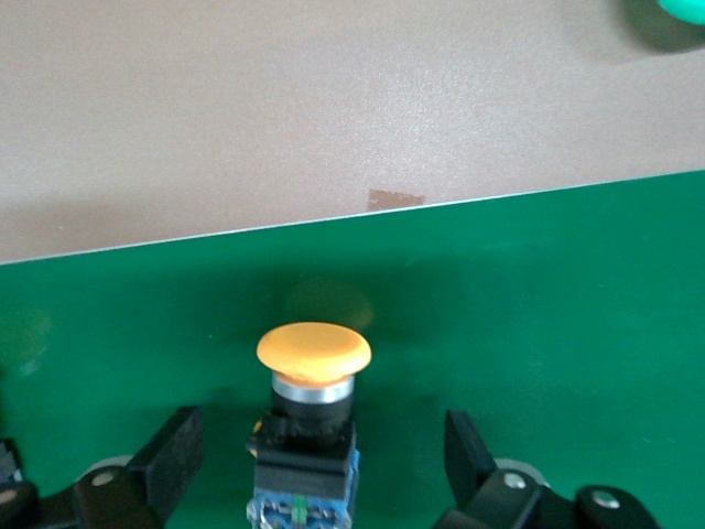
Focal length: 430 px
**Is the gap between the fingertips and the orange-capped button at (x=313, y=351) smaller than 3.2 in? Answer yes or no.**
yes

